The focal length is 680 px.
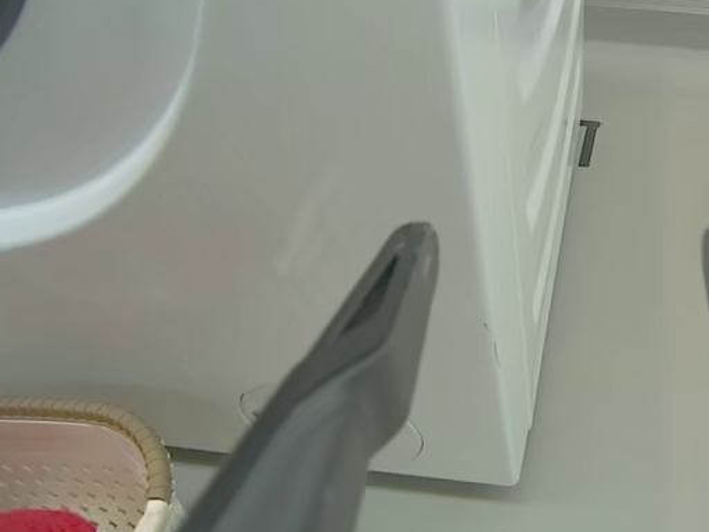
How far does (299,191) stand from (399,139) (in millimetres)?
52

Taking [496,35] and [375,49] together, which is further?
[496,35]

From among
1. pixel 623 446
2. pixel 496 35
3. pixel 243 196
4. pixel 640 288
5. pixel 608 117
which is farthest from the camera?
pixel 608 117

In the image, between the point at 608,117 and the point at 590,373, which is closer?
the point at 590,373

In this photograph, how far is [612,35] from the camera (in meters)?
0.811

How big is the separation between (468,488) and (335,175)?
286mm

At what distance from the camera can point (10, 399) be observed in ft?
1.351

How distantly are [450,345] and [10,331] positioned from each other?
0.810 feet

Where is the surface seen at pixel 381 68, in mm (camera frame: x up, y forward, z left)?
(62, 216, -8)

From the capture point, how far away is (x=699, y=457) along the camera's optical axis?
0.442m

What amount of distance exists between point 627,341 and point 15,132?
16.28 inches

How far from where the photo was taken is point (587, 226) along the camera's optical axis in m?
0.603

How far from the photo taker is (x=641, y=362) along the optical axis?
499 mm

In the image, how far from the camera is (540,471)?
46.3 centimetres

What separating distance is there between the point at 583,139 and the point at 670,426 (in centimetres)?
33.4

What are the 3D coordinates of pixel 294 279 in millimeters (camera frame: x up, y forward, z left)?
(-5, 318, 25)

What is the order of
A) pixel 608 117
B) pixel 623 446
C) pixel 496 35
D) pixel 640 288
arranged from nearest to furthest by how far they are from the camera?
pixel 496 35
pixel 623 446
pixel 640 288
pixel 608 117

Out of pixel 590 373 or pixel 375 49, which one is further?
pixel 590 373

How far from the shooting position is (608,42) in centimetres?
80.4

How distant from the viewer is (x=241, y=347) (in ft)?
1.235

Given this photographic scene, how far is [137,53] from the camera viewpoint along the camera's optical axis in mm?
266

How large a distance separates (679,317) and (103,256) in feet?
1.333

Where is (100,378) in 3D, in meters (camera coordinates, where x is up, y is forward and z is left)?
(-0.061, 0.445, 0.138)
